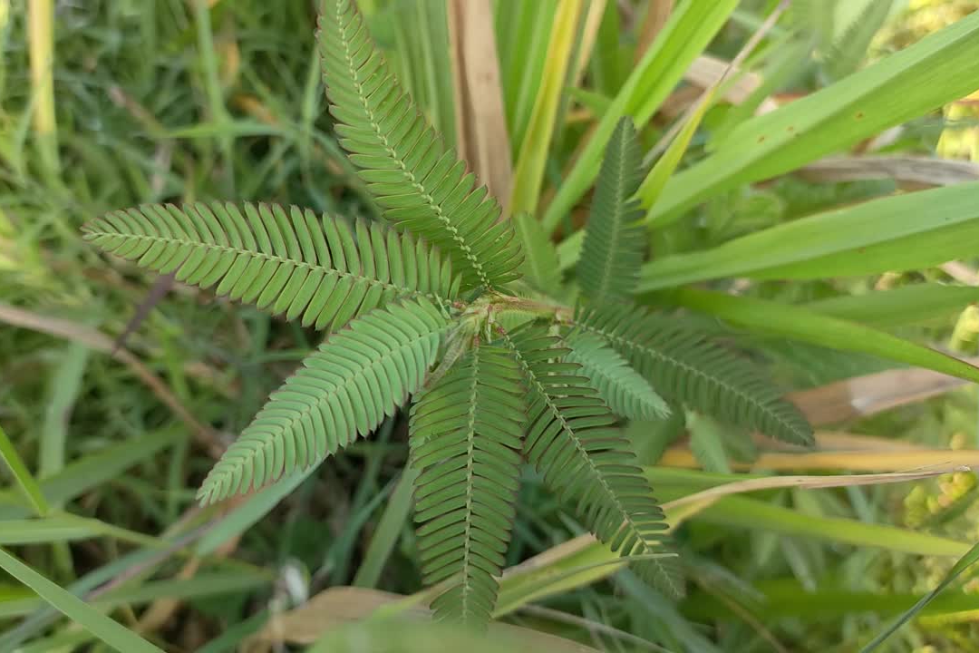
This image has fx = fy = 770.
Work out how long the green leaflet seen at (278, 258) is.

I make the green leaflet seen at (278, 258) about 5.2 cm.

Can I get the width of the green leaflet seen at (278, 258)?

That'd be about 1.3 cm.

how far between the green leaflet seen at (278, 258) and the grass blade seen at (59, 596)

Close to 6.3 cm.

